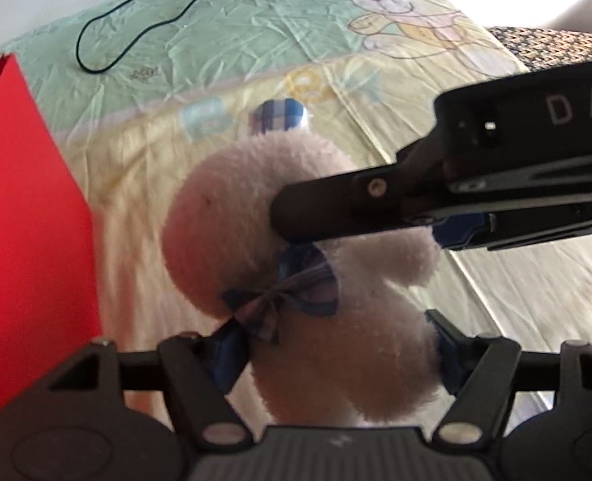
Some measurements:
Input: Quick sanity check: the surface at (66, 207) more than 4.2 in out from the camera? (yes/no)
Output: yes
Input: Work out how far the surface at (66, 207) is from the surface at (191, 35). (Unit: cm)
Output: 25.8 cm
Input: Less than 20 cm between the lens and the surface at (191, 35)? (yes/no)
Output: no
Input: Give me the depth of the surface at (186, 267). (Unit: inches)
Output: 5.4 in
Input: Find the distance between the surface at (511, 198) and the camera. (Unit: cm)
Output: 7.6 cm
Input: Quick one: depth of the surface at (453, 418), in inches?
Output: 2.5 in
